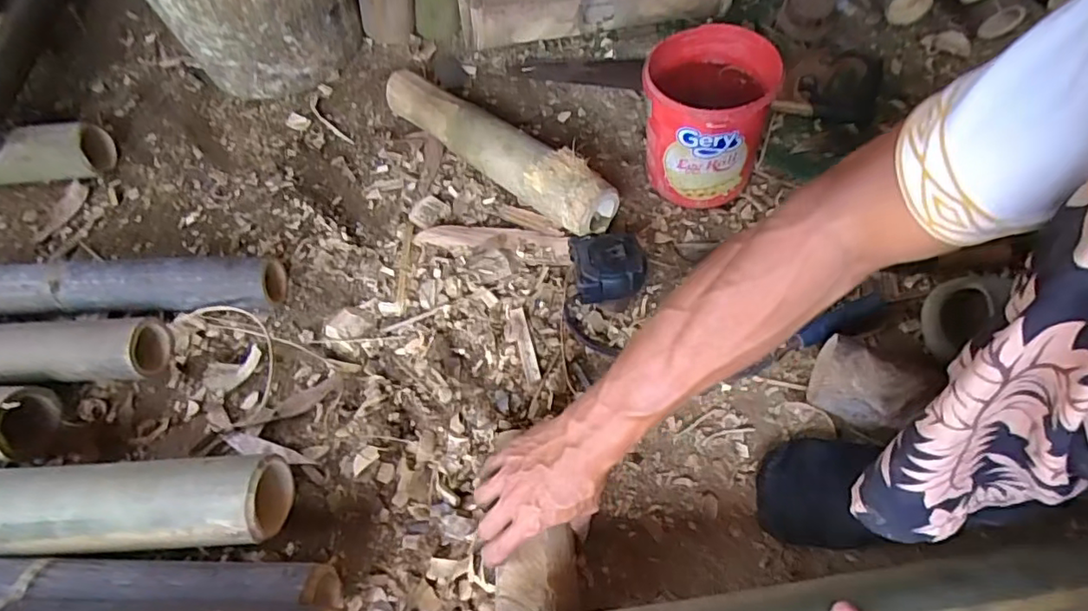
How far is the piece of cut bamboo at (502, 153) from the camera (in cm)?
74.3
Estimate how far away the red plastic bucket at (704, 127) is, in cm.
68.4
